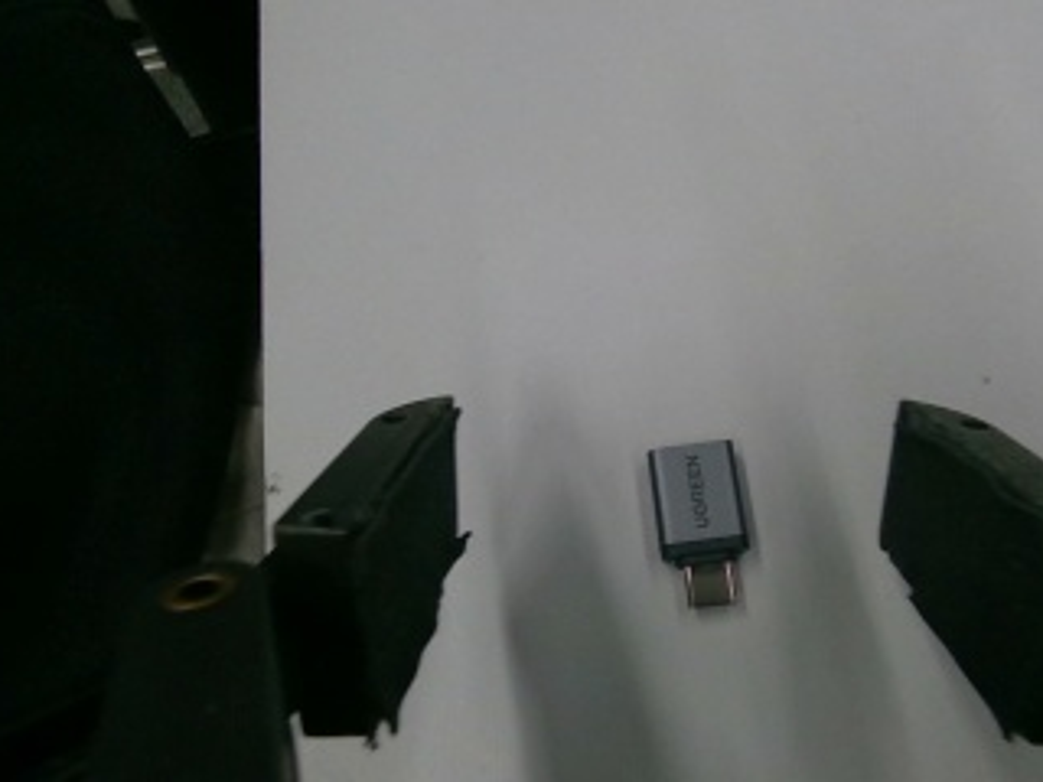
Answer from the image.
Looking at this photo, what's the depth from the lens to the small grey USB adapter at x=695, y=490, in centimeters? Its depth is about 11.6 cm.
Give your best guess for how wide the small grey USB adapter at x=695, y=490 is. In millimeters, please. Probably around 14 mm.
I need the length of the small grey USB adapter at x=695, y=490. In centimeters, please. It measures roughly 2.7 cm.
